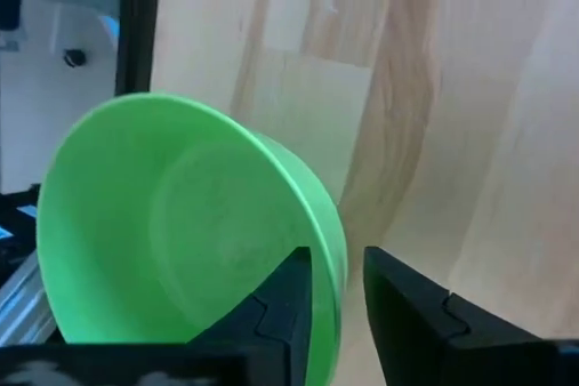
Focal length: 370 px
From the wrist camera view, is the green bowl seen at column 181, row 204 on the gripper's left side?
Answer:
Yes
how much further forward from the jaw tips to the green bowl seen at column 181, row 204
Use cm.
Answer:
Roughly 5.3 cm
